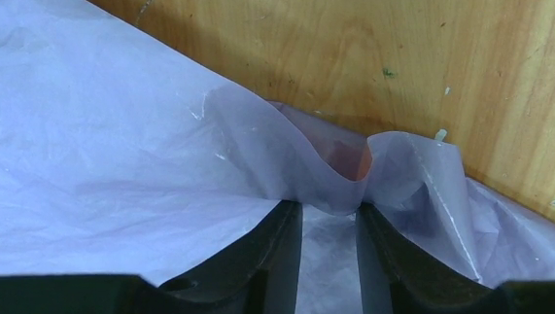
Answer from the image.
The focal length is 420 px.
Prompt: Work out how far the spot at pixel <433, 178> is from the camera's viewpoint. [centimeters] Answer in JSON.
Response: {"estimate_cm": 12}

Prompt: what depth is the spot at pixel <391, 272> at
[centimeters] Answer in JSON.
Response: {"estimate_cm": 8}

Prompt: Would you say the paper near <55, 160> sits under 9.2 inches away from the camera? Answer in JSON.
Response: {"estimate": true}

